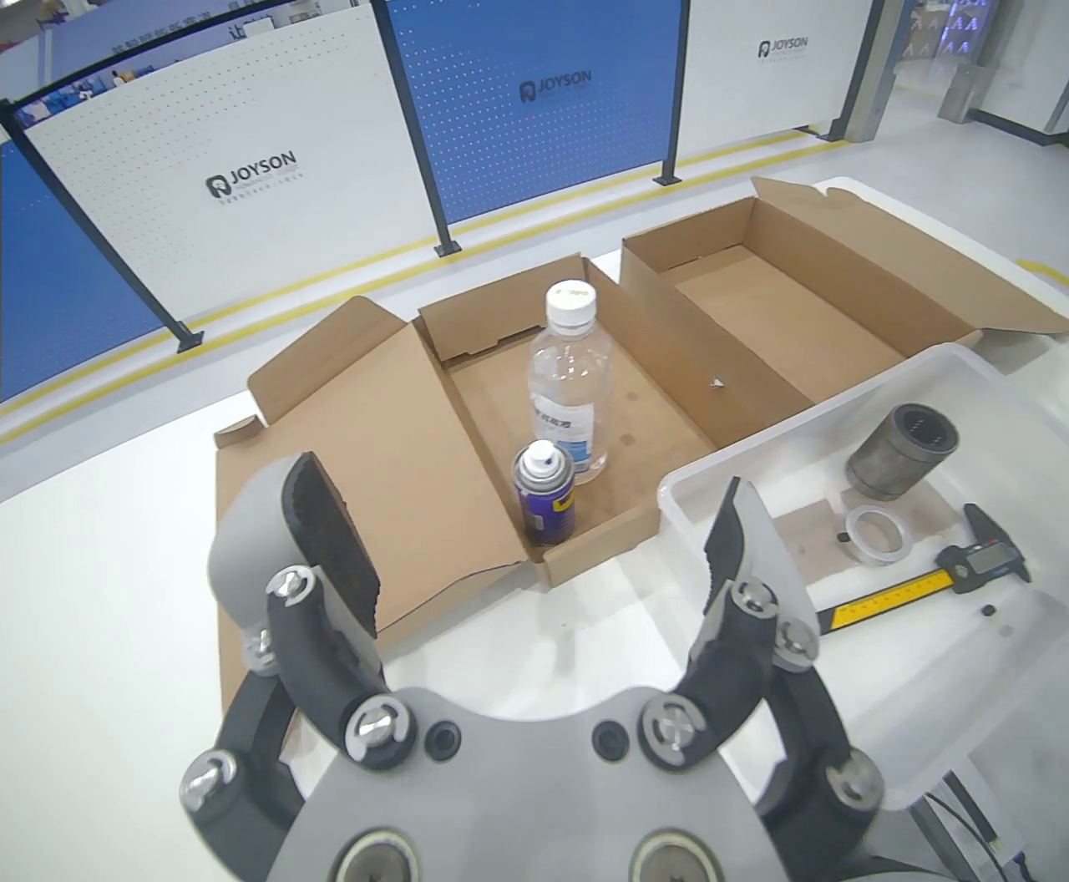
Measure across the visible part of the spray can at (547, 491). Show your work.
Real span ≈ 3.9 cm
Endpoints: (517, 491), (573, 491)
Apparent span = 573 − 517 = 56 px
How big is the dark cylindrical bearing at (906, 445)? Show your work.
Real span ≈ 8.3 cm
Endpoints: (861, 492), (939, 413)
Apparent span = √((939 − 861)² + (492 − 413)²) = 111 px
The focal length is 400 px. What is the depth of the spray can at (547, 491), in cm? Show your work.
Depth = focal length × real span ÷ apparent span = 400 × 3.9 ÷ 56 = 27.9 cm
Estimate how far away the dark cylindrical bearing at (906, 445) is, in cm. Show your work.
Depth = focal length × real span ÷ apparent span = 400 × 8.3 ÷ 111 = 29.9 cm
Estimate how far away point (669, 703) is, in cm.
6.1
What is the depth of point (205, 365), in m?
1.93
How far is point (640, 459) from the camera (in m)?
0.38
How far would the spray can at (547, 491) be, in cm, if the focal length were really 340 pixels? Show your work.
Depth = focal length × real span ÷ apparent span = 340 × 3.9 ÷ 56 = 23.7 cm
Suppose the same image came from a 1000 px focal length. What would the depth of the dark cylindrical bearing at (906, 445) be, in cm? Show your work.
Depth = focal length × real span ÷ apparent span = 1000 × 8.3 ÷ 111 = 74.8 cm
